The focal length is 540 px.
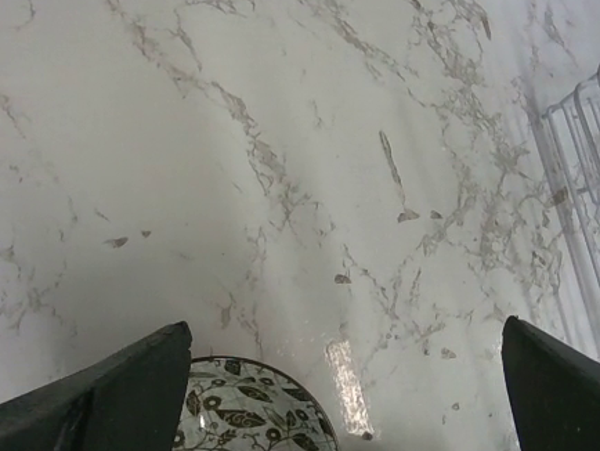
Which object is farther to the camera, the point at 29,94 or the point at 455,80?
the point at 455,80

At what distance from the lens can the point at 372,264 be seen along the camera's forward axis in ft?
1.089

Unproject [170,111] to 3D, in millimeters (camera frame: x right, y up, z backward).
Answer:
(-71, 63, -314)

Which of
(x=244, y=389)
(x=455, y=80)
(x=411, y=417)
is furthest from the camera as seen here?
(x=455, y=80)

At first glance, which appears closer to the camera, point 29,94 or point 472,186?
point 29,94

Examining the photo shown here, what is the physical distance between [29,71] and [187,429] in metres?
0.201

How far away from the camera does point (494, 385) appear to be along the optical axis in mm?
341

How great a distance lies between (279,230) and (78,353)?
0.407 ft

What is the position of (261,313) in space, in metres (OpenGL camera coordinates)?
(-0.021, -0.050, -0.306)

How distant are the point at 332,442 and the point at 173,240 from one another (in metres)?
0.136

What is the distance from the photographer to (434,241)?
1.143ft

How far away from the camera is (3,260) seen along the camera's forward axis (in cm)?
27.5

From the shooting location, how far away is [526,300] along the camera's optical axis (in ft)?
1.183

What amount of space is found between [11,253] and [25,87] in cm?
8.6

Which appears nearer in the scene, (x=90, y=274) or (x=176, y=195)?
(x=90, y=274)

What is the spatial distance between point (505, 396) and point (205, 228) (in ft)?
0.725

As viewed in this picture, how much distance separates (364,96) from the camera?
1.160ft

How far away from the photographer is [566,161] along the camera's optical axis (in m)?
0.395

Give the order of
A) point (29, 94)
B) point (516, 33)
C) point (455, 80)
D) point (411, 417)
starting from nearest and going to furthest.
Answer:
point (29, 94)
point (411, 417)
point (455, 80)
point (516, 33)

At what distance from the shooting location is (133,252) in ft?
0.962

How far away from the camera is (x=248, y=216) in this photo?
0.315m

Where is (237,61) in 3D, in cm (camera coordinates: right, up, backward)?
(-3.6, 9.6, -33.2)

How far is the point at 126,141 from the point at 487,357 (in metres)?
0.256
